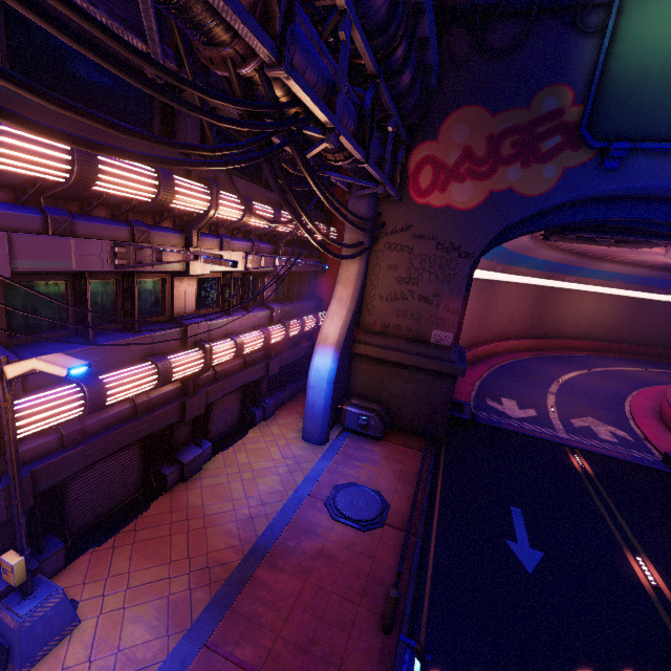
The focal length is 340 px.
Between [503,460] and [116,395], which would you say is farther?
[503,460]

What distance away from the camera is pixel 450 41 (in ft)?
44.3

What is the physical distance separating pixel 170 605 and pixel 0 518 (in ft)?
12.7

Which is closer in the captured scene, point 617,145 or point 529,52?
point 617,145

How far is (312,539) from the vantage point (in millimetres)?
9719

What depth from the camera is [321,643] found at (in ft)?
23.5

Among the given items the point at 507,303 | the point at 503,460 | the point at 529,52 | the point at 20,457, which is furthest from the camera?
the point at 507,303

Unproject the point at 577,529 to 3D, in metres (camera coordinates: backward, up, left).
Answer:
(-11.73, -6.80, -8.45)

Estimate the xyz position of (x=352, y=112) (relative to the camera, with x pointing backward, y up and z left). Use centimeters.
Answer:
(-881, 585, -45)

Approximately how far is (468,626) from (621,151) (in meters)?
15.4

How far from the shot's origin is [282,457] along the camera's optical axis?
13.3m

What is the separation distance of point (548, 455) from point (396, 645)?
13.0 m

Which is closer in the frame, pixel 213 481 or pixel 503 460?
pixel 213 481

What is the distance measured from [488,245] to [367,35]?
1110 centimetres

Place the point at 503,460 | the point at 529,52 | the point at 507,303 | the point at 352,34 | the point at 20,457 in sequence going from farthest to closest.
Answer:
the point at 507,303 → the point at 503,460 → the point at 529,52 → the point at 352,34 → the point at 20,457

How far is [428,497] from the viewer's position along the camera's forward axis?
12117 millimetres

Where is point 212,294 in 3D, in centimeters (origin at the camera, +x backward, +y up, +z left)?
(-1196, 148, 439)

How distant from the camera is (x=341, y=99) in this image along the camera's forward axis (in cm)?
741

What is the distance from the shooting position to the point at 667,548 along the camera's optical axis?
1140cm

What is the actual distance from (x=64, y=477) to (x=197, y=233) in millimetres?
6938

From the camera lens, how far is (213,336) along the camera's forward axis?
11375 mm

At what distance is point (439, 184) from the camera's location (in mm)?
14555

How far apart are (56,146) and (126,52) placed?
3.30 metres
